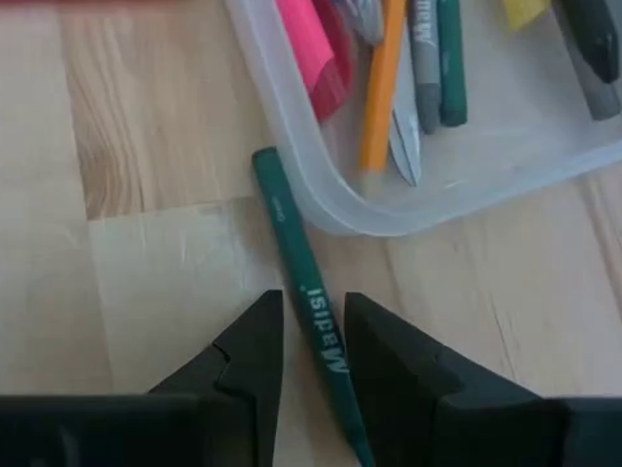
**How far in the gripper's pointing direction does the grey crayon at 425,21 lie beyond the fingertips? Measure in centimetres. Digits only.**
4.2

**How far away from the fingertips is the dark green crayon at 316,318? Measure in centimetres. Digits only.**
0.4

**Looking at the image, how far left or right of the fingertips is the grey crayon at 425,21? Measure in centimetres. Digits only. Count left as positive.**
-3.4

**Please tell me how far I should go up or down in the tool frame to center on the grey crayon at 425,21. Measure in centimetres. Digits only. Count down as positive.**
-7.2

